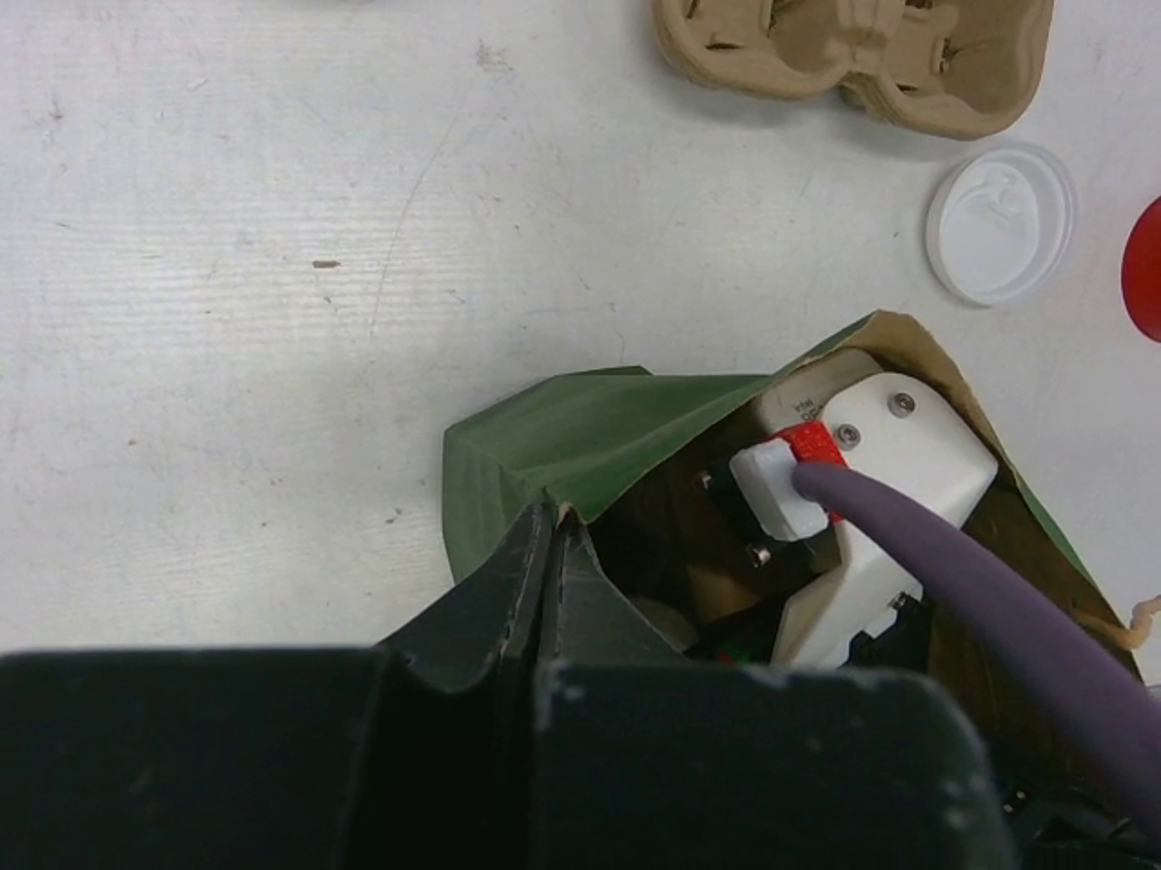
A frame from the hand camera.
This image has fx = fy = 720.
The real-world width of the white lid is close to 9.5 cm.
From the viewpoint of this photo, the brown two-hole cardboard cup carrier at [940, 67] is 39.7 cm away.
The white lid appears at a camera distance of 42.9 cm.
